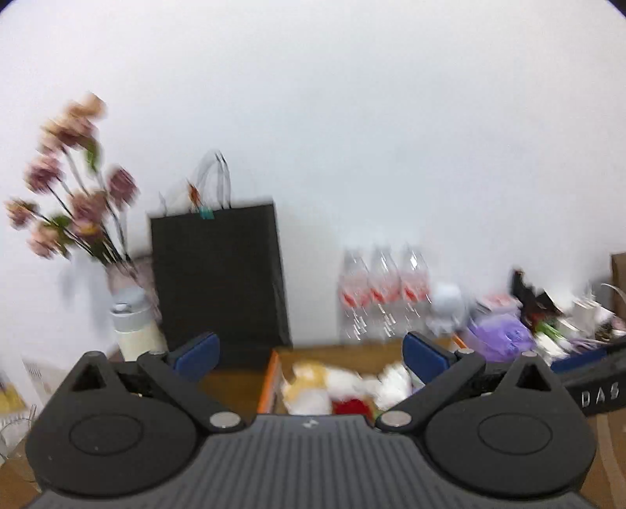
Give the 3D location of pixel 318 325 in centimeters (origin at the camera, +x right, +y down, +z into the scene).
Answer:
(1.4, 14.4, 65.3)

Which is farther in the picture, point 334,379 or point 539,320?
point 539,320

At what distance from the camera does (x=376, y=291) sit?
22.71 inches

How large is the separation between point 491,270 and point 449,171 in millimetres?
261

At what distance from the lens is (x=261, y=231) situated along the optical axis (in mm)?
495

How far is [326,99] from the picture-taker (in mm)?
545

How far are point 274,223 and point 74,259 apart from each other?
0.62 metres

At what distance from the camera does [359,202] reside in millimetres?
591

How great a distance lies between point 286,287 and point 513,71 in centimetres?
81.0

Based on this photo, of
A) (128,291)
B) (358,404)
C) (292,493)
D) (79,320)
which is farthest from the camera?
(79,320)

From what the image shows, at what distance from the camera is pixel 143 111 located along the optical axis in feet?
1.81

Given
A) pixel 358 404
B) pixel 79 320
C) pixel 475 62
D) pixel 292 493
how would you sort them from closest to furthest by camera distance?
pixel 292 493 → pixel 358 404 → pixel 475 62 → pixel 79 320

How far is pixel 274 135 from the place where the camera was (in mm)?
565

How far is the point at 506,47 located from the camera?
0.48 meters

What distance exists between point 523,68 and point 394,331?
2.555 feet

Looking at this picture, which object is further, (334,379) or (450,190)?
(450,190)

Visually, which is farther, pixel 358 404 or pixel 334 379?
pixel 334 379

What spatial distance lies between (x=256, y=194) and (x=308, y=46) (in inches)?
14.12

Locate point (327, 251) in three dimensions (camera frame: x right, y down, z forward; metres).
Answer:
(0.031, -0.022, 0.616)

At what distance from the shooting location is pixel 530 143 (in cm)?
54.1

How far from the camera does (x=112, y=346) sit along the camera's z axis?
689mm

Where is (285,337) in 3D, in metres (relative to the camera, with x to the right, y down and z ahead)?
(-0.053, 0.145, 0.550)

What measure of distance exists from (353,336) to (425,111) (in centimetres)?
51.7
